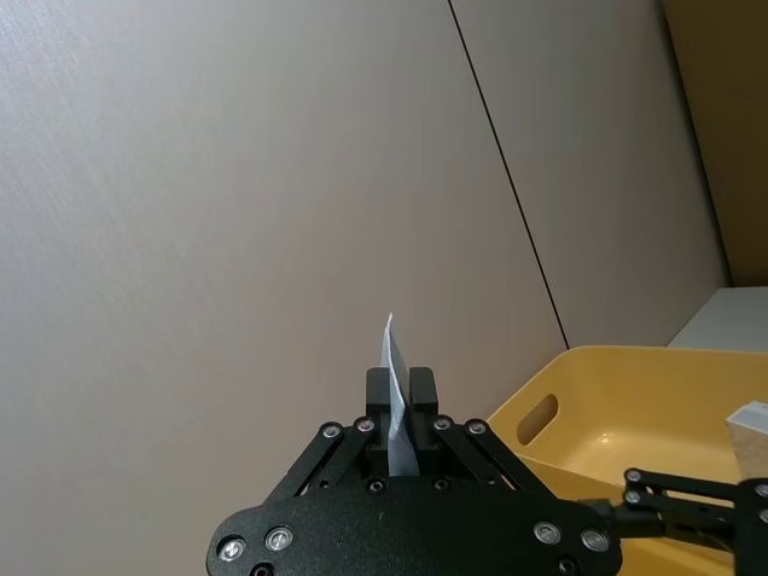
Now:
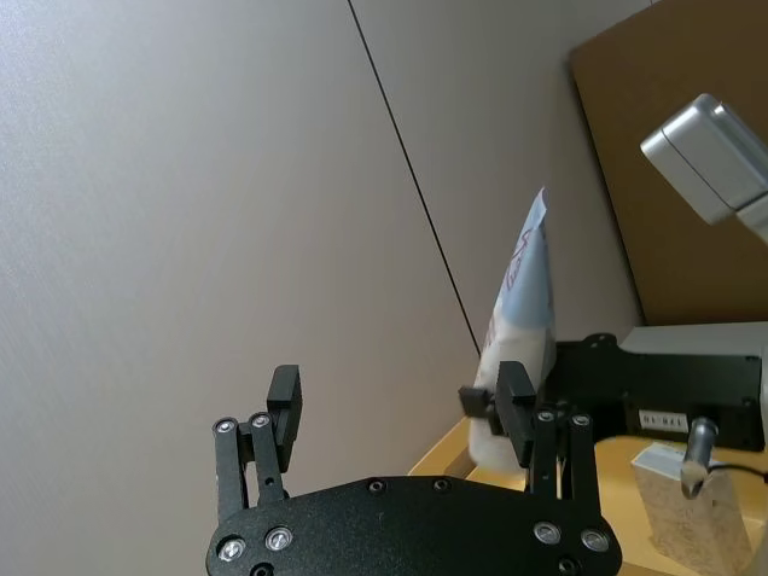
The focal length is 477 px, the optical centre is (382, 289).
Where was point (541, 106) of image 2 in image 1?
[625, 49]
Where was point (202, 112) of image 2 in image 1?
[285, 59]
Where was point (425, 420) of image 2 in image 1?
[500, 374]
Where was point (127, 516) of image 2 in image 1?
[225, 447]
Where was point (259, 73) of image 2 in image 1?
[338, 17]
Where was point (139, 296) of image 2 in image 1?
[231, 241]
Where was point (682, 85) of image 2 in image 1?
out of view
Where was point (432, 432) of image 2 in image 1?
[507, 386]
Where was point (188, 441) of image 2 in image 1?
[278, 381]
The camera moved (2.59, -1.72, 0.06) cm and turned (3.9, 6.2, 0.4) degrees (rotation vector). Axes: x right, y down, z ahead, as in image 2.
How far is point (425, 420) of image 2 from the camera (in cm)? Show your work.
In image 1: (500, 374)
Lens distortion: small
With the camera's turn undone = (500, 374) rotated by (-3.9, -6.2, -0.4) degrees = (448, 405)
Parallax in x = 448 - 425 = 23 px
Pixels from centre = 448 - 382 = 66 px
Depth = (focal length * move right - pixels from centre * move ahead) / parallax = (477 * 2.59 - 66 * 0.06) / 23 = (1235.43 - 3.96) / 23 = 1231.47 / 23 = 53.5 cm
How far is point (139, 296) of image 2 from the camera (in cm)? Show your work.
In image 1: (231, 241)
Lens distortion: small
With the camera's turn undone = (231, 241) rotated by (-3.9, -6.2, -0.4) degrees = (173, 274)
Parallax in x = 173 - 139 = 34 px
Pixels from centre = 173 - 382 = -209 px
Depth = (focal length * move right - pixels from centre * move ahead) / parallax = (477 * 2.59 - (-209) * 0.06) / 34 = (1235.43 - (-12.54)) / 34 = 1247.97 / 34 = 36.7 cm
